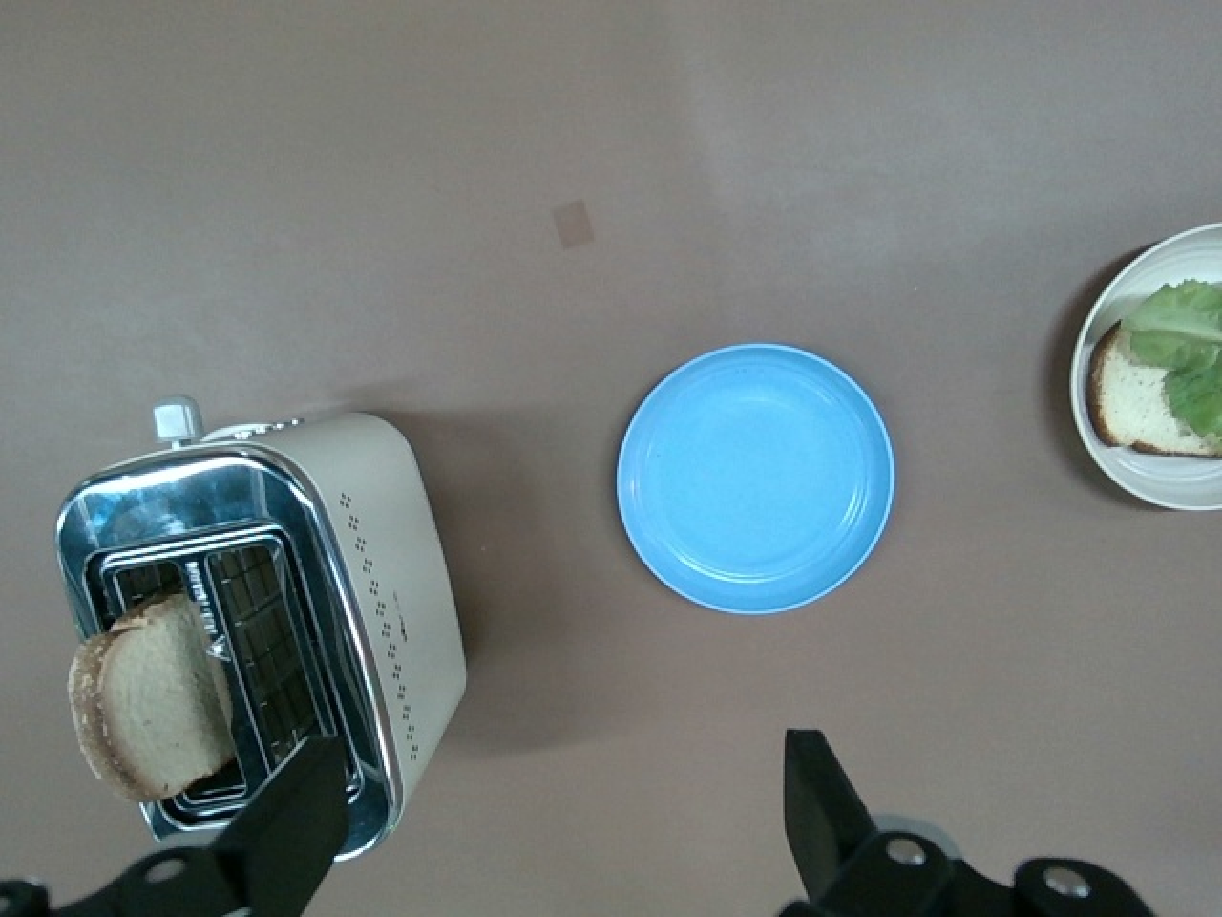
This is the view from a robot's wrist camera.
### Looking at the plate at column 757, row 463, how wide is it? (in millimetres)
198 millimeters

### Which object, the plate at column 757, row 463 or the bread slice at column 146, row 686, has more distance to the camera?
the plate

